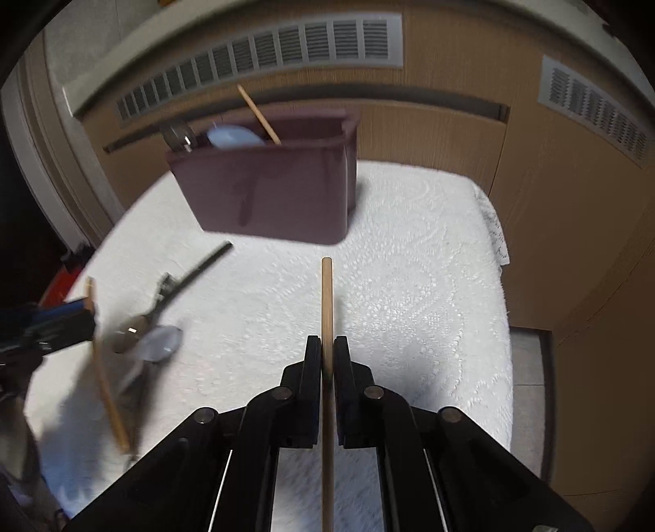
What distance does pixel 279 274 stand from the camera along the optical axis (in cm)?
22.3

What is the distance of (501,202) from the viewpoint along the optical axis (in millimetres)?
325

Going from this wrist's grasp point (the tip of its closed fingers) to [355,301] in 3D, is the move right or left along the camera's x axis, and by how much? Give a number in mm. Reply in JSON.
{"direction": "right", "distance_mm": 23}

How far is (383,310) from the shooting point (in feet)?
0.62

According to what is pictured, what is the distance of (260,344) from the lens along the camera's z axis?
0.597 ft

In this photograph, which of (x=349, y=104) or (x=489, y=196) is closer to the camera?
(x=349, y=104)

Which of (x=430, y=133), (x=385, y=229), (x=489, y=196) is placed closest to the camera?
(x=385, y=229)

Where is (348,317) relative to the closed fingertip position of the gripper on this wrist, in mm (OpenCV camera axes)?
(16, -6, 60)

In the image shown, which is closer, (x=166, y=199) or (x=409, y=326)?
(x=409, y=326)

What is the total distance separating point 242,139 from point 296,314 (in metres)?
0.15

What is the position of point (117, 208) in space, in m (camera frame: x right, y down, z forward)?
(-0.652, -0.215, 0.564)

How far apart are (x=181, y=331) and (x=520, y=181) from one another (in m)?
0.48

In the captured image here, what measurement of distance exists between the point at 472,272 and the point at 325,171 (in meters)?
0.16

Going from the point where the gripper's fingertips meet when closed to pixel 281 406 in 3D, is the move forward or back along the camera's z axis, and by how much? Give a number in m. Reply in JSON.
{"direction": "back", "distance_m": 0.058}

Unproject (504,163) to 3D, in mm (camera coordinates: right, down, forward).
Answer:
(264, -167, 274)

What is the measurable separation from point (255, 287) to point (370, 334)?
0.11 m

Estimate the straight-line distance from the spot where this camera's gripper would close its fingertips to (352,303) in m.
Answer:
0.07

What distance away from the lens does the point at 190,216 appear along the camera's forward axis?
300mm

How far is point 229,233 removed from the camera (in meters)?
0.26

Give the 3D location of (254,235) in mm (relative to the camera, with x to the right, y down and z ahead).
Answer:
(-76, -44, 256)

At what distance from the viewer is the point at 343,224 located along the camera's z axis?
0.736 ft

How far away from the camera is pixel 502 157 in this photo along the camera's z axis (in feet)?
0.88

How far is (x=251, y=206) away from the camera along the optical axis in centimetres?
22.2

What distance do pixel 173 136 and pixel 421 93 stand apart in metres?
0.30

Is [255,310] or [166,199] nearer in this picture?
[255,310]

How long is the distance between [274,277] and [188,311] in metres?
0.09

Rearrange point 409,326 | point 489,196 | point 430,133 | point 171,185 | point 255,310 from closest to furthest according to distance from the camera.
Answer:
point 409,326 < point 255,310 < point 430,133 < point 489,196 < point 171,185
